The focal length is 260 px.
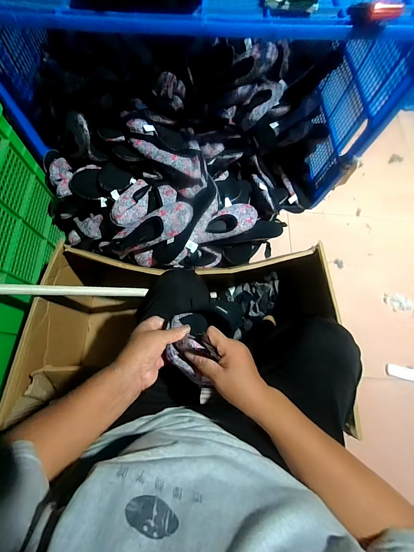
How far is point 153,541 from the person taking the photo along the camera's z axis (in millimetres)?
224

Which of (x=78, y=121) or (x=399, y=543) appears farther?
(x=78, y=121)

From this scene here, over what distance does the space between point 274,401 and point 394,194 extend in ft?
4.345

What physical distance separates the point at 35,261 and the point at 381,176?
1.559 metres

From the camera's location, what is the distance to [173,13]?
0.472 meters

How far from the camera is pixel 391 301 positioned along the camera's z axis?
102.2cm

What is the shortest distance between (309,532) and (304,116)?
3.544 feet

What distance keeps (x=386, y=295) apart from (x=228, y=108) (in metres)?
0.865

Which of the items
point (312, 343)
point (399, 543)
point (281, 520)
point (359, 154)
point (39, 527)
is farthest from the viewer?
point (359, 154)

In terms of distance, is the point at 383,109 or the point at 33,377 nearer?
the point at 33,377

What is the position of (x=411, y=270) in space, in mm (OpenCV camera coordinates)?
(895, -41, 1268)

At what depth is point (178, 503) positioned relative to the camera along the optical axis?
26.5 cm

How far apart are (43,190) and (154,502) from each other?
2.786 feet

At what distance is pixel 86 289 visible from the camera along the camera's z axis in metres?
0.708

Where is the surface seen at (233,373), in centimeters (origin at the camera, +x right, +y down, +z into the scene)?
(3.4, 13.0, 39.7)

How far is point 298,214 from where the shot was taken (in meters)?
1.097

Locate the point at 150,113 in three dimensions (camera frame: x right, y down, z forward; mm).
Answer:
(-159, -461, 670)

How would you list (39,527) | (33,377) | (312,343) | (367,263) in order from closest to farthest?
1. (39,527)
2. (312,343)
3. (33,377)
4. (367,263)

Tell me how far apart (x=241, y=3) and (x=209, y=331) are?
2.394 ft

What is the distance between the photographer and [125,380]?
36.7 centimetres

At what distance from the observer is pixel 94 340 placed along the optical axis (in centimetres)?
88.0

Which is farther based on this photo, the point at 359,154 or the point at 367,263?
the point at 367,263

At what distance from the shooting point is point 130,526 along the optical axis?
0.228 metres
